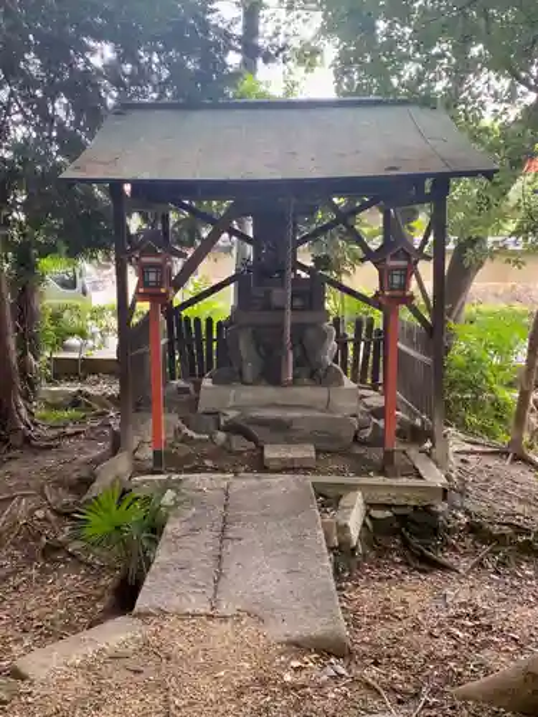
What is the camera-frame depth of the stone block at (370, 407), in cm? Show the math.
Edge pixels: (376, 392), (377, 419)
Actual span parallel to the image plane ≈ 31.5 cm
Span in pixels = √((377 - 376)² + (419 - 392)²) = 27 px
Focal length ≈ 630 px
Distance = focal length · actual span / span in pixels = 630 · 31.5 / 27 = 735.0 cm
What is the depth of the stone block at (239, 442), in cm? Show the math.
Edge pixels: (226, 445), (255, 446)
Actual span parallel to the image plane ≈ 28.7 cm
Span in pixels = √((255 - 226)² + (446 - 445)²) = 29 px
Distance = focal length · actual span / span in pixels = 630 · 28.7 / 29 = 623.5 cm
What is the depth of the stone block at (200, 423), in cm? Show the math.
Edge pixels: (181, 419), (218, 421)
Actual span parallel to the image plane ≈ 37.7 cm
Span in pixels = √((218 - 181)² + (421 - 419)²) = 37 px
Distance = focal length · actual span / span in pixels = 630 · 37.7 / 37 = 641.9 cm
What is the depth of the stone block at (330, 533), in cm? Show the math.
Edge pixels: (327, 517), (332, 549)
Actual span parallel to the image plane ≈ 24.2 cm
Span in pixels = √((332 - 327)² + (549 - 517)²) = 32 px
Distance = focal length · actual span / span in pixels = 630 · 24.2 / 32 = 476.4 cm
